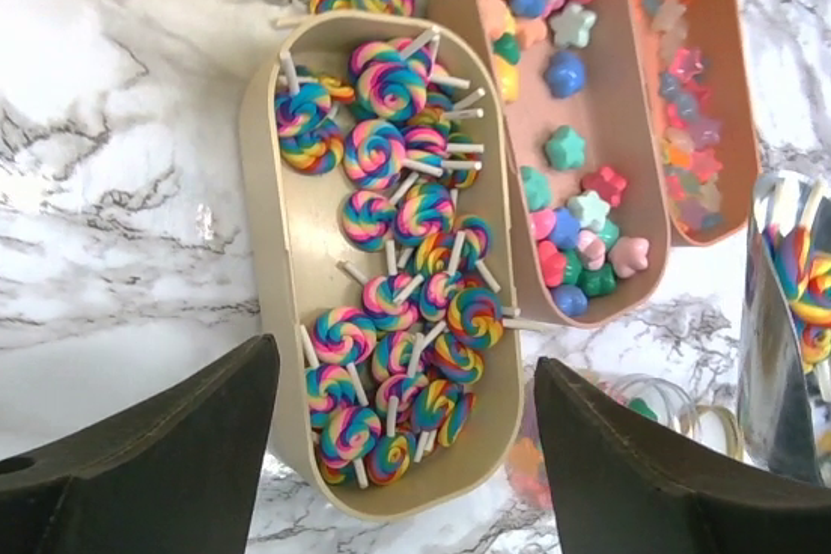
Prompt: How deep is the beige tray seen at (x=306, y=271) relative to the fingertips, in the gripper's pointing direction?
(1) 4.1 cm (2) 8.3 cm (3) 5.9 cm (4) 11.8 cm
Response: 2

Prompt: How far is the beige tray seen at (x=306, y=271) laterally from where the fingertips are?
(1) 4.4 cm to the left (2) 4.4 cm to the right
Response: 1

